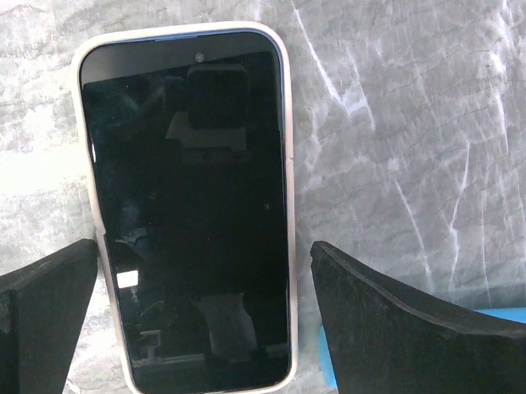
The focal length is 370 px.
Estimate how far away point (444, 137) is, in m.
0.149
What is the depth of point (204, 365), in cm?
15.9
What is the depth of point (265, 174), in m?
0.138
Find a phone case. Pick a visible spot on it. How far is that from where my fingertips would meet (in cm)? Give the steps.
Where the fingertips would meet: pixel (202, 247), depth ≈ 14.9 cm
Phone case: pixel (231, 25), depth ≈ 12.6 cm
Ahead = object depth − fingertip depth = 12.6 − 14.9 = -2.3 cm
Right of the fingertips ≈ 1.1 cm
Down from the fingertips ≈ -7.9 cm
Straight-line distance = √(ahead² + right² + down²) = √((-2.3)² + 1.1² + (-7.9)²) = 8.3 cm
